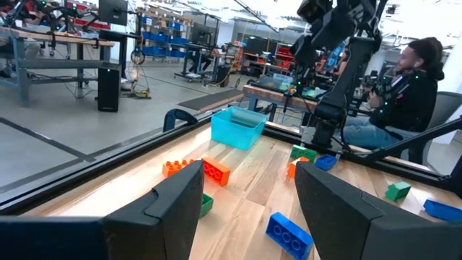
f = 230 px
Query: how much to nudge the hand left or right for the blue block at [286, 233]
Use cm. Roughly is fine. Spell it out.
Result: right six centimetres
Query: Still short of the blue block at [286, 233] after the jaws advance 8 centimetres straight ahead? (yes/no)
Result: yes
